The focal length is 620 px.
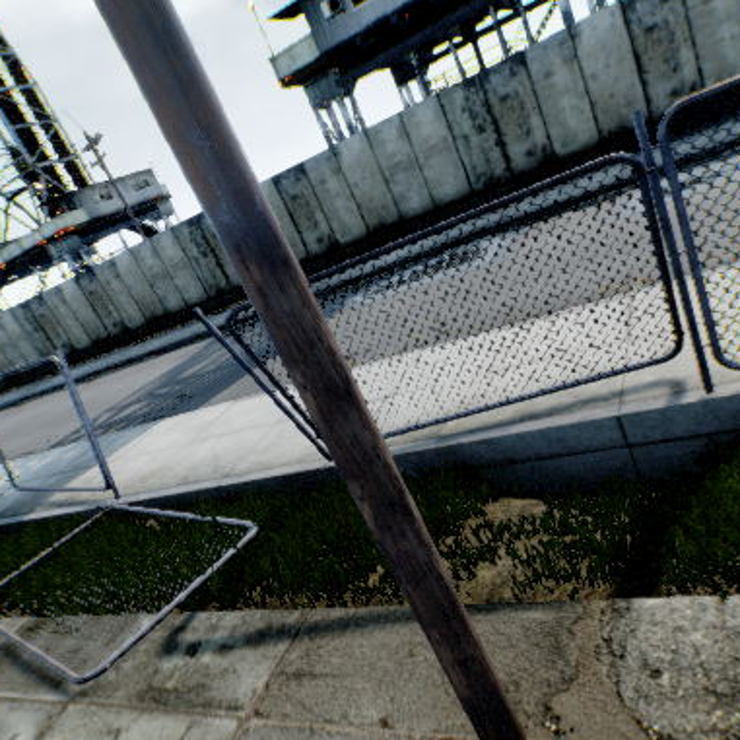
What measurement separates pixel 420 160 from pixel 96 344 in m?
17.1

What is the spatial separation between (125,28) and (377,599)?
3948 mm

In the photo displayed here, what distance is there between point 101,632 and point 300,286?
15.9 ft

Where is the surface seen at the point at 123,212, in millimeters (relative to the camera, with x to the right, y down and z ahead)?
(-15867, -10012, 40864)

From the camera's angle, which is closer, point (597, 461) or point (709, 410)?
point (709, 410)

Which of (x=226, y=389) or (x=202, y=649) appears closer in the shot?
(x=202, y=649)

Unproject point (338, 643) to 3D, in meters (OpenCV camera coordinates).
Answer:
(-0.21, 1.85, 4.08)

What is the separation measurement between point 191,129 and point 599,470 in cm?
469

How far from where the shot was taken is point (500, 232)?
15511 millimetres

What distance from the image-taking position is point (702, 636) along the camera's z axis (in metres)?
3.00

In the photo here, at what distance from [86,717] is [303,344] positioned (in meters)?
4.01

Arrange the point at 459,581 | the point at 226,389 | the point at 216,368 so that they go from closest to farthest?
the point at 459,581
the point at 226,389
the point at 216,368

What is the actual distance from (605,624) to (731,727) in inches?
31.9

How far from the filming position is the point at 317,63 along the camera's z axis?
2207 centimetres

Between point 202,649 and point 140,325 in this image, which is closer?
point 202,649

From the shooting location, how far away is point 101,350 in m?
27.7

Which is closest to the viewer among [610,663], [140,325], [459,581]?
[610,663]

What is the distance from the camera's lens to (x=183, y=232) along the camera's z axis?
23106mm

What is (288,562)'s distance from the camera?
5.38 metres

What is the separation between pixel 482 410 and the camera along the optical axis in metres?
6.04

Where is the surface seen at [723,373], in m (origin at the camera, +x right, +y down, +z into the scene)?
(2.91, 0.04, 5.08)

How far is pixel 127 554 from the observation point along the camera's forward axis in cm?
702

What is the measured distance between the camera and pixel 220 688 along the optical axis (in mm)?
4176
